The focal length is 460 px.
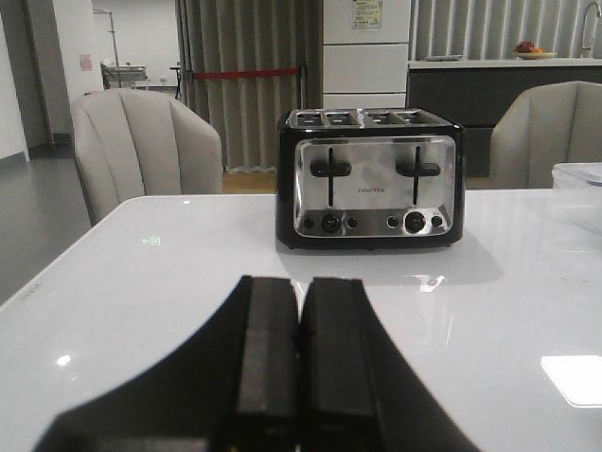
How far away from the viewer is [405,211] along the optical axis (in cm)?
64.0

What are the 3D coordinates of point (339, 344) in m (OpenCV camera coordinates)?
(0.007, 0.022, 0.089)

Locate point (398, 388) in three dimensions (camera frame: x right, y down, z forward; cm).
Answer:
(1.6, 2.7, 7.8)

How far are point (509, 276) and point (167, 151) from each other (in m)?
1.324

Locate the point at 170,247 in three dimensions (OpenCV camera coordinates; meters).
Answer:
(-0.193, 0.032, 0.690)

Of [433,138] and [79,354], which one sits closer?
[79,354]

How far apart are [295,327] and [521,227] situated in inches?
29.05

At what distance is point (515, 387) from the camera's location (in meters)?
0.399

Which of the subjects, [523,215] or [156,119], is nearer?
[523,215]

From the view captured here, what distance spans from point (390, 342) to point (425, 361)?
14.41 inches

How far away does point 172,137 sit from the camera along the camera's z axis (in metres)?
1.653

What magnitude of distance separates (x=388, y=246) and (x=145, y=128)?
46.68 inches

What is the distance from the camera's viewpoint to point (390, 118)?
0.722 meters

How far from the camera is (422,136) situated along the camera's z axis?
1.983 ft

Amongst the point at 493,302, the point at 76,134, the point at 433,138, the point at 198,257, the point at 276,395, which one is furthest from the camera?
the point at 76,134

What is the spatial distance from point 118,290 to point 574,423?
482 mm

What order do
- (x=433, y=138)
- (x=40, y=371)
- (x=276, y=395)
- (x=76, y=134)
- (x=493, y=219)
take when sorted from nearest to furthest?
(x=276, y=395) → (x=40, y=371) → (x=433, y=138) → (x=493, y=219) → (x=76, y=134)

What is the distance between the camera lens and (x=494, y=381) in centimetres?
40.5

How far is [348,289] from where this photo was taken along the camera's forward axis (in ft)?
0.364

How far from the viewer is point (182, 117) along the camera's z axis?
1649mm

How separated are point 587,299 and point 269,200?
548mm

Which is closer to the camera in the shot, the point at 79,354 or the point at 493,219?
the point at 79,354

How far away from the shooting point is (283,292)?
109mm
